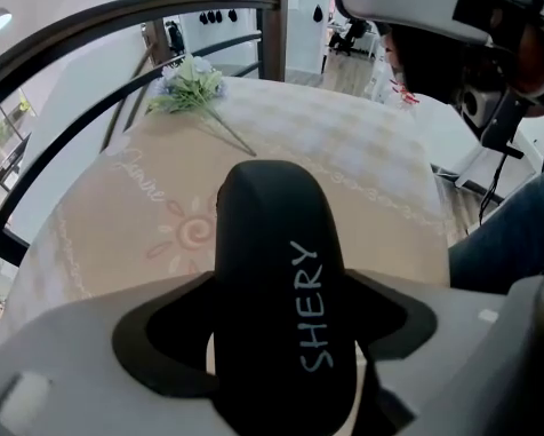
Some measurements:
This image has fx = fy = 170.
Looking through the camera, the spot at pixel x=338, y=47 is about 281.1 centimeters away.
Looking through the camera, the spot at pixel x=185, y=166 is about 23.3 centimeters away.
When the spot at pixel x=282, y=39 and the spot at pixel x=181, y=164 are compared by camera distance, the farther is the spot at pixel x=282, y=39.
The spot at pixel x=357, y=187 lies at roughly 20.9 centimeters from the camera.
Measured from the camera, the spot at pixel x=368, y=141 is 25.2 centimeters away.
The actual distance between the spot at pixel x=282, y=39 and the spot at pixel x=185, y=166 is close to 138.2 centimeters.
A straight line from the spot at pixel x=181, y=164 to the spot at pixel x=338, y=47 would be 514.6 centimeters long.
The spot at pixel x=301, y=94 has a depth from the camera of 33.2 centimeters.
